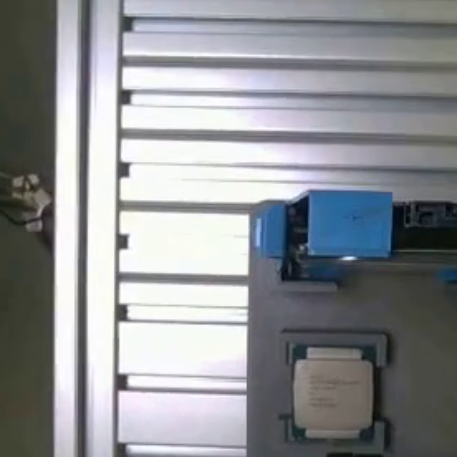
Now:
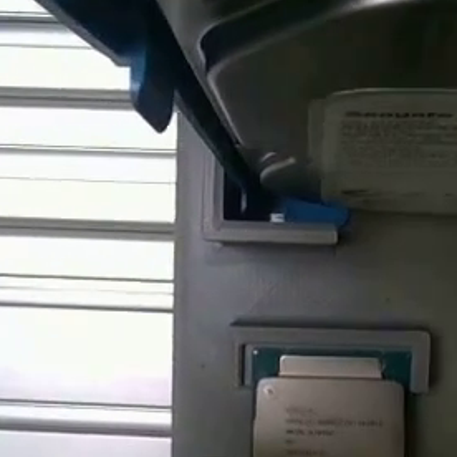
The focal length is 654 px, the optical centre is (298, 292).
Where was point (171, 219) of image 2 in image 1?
[245, 274]
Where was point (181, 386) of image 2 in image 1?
[252, 365]
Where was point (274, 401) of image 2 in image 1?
[304, 372]
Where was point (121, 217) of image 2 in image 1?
[217, 273]
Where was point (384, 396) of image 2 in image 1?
[362, 368]
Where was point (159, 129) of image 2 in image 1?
[281, 274]
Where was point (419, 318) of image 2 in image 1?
[381, 327]
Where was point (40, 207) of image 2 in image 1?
[171, 267]
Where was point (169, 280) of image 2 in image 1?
[243, 307]
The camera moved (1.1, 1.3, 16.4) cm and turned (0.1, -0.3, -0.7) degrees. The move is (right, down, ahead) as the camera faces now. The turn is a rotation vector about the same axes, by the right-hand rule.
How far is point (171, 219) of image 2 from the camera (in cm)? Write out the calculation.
Match in image 1: (245, 274)
Lens distortion: small
Corrected for the turn = (245, 274) rotated by (-0.1, 0.3, 0.7) degrees = (249, 275)
Shift in x = 249 - 171 = 78 px
Pixels from centre = 249 - 298 = -49 px
Depth = (focal length * move right - pixels from centre * move ahead) / shift = (654 * 1.1 - (-49) * 16.4) / 78 = (719.4 - (-803.6)) / 78 = 1523 / 78 = 19.5 cm
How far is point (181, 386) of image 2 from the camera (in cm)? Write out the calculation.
Match in image 1: (252, 365)
Lens distortion: small
Corrected for the turn = (252, 365) rotated by (-0.1, 0.3, 0.7) degrees = (255, 366)
Shift in x = 255 - 181 = 74 px
Pixels from centre = 255 - 298 = -43 px
Depth = (focal length * move right - pixels from centre * move ahead) / shift = (654 * 1.1 - (-43) * 16.4) / 74 = (719.4 - (-705.2)) / 74 = 1424.6 / 74 = 19.3 cm
